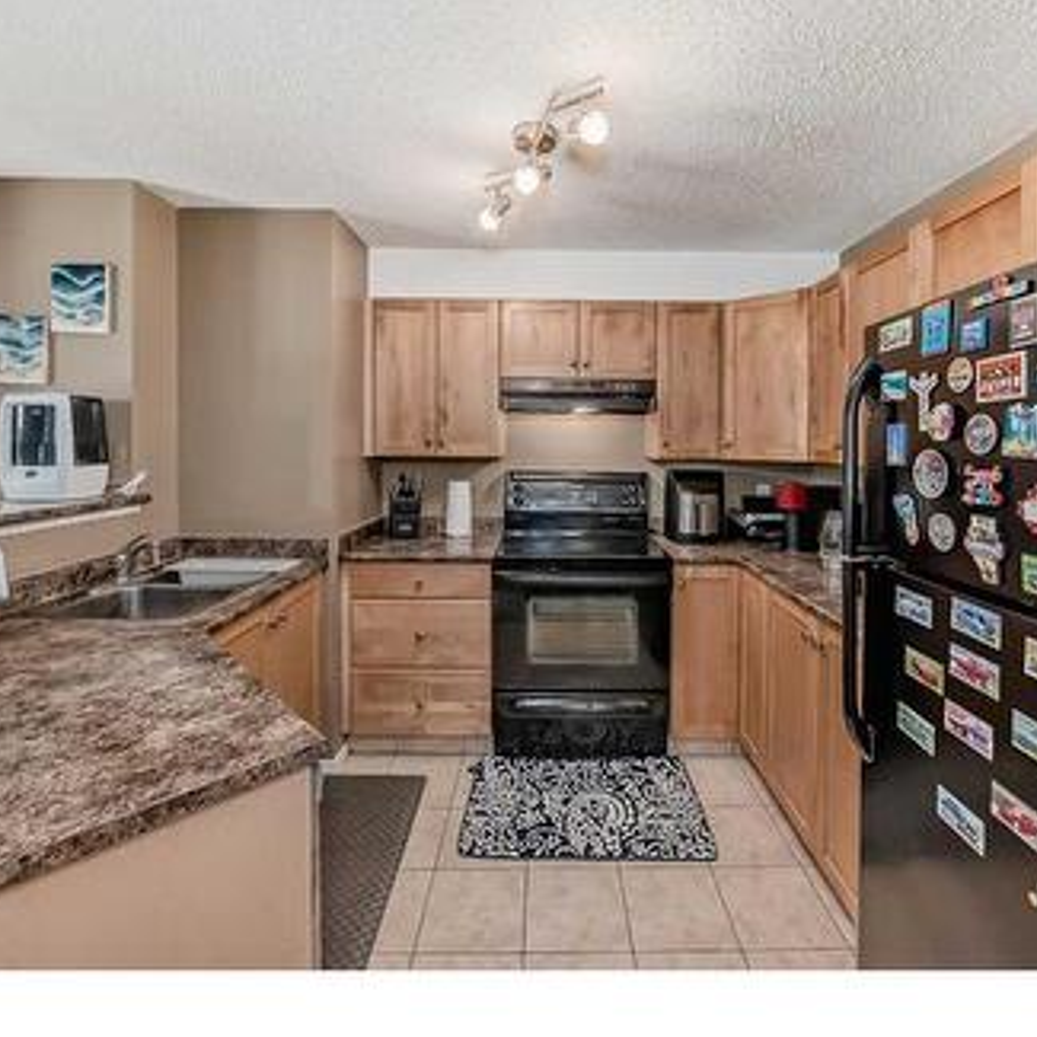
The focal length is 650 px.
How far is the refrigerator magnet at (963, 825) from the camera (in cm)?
115.3
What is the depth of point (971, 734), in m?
1.143
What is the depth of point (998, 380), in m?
1.074
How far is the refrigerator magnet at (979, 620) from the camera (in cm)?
111.7
